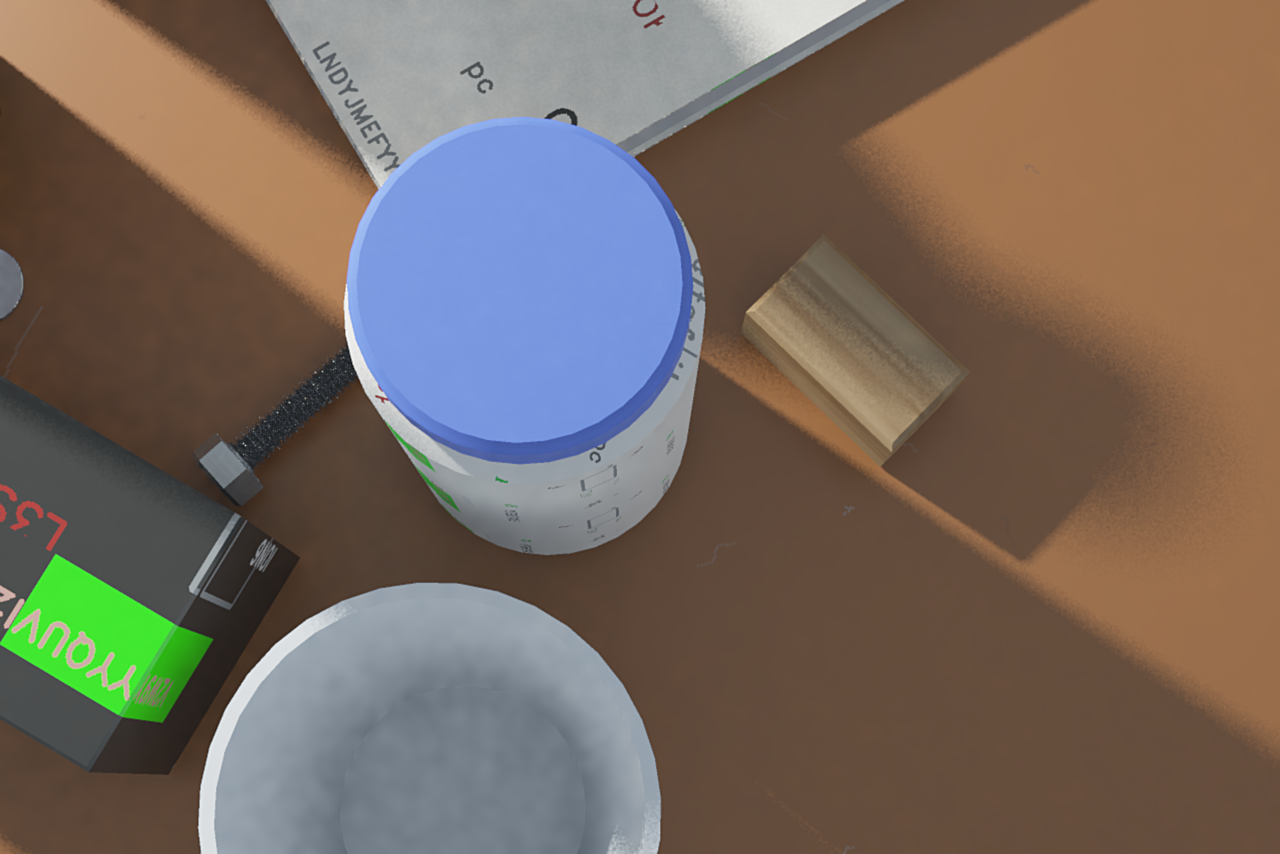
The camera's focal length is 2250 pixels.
Query: Checking: how far is the bolt at [271, 431] from my camera right now? No need to be exact.
Result: Along the camera's viewing axis, the bolt at [271, 431] is 539mm out.
Query: Guess how far the jar at [529, 330] is from the lens. No need to be exact.
Result: The photo places the jar at [529, 330] at a depth of 400mm.
Query: I want the one farther from the camera, the point at [685, 371] or the point at [374, 481].
Result: Of the point at [685, 371] and the point at [374, 481], the camera is farther from the point at [374, 481].
Query: Relative to the camera, is the point at [645, 771] farther off than the point at [517, 716]? Write 1 for yes and 0 for no.
Result: 0
Query: What depth does the camera see the block at [852, 350] at? No need to be exact.
Result: The distance between the lens and the block at [852, 350] is 526mm.
